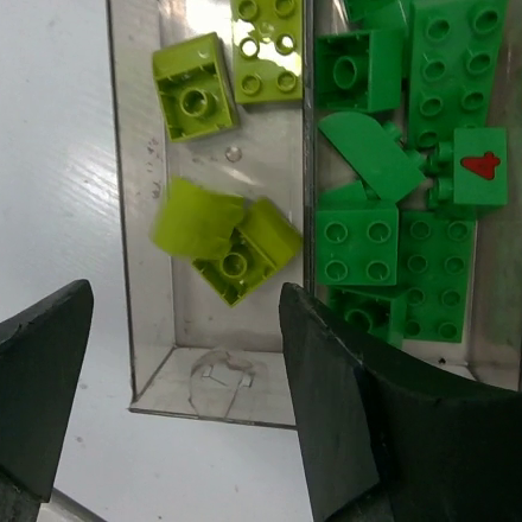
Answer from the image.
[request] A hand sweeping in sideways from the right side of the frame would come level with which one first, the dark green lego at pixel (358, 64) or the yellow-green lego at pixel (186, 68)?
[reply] the dark green lego
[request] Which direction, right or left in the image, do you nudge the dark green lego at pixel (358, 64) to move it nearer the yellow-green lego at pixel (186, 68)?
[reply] left
